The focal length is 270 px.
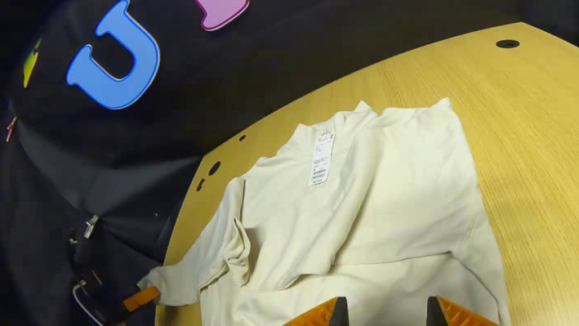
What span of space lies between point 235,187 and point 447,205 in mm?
392

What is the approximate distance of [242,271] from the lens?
0.34 metres

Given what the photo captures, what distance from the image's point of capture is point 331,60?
59.7 centimetres

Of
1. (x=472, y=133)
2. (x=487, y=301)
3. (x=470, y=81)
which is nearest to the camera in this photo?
(x=487, y=301)

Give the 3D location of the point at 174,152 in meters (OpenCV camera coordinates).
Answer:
(-0.395, -0.048, 0.824)

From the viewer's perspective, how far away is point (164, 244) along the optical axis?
889mm

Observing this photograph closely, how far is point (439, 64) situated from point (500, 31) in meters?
0.25

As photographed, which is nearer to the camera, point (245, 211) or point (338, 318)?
point (338, 318)

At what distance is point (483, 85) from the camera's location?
1.106ft

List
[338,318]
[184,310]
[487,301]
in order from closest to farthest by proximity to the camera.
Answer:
[338,318], [487,301], [184,310]

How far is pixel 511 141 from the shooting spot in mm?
236

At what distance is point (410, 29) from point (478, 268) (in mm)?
601

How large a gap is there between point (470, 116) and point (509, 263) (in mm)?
254

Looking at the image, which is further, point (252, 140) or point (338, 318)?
point (252, 140)

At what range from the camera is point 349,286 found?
9.92 inches

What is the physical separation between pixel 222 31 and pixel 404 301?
0.64 metres

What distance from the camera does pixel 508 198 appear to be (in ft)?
0.64

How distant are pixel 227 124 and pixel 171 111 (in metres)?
0.18

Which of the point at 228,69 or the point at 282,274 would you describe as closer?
the point at 282,274

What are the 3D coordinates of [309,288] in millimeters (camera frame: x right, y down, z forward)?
(15, 169, 283)

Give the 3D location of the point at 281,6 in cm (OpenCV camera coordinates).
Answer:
(-5.2, -37.6, 47.3)

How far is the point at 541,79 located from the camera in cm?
26.0

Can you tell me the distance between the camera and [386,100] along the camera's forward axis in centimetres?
46.7
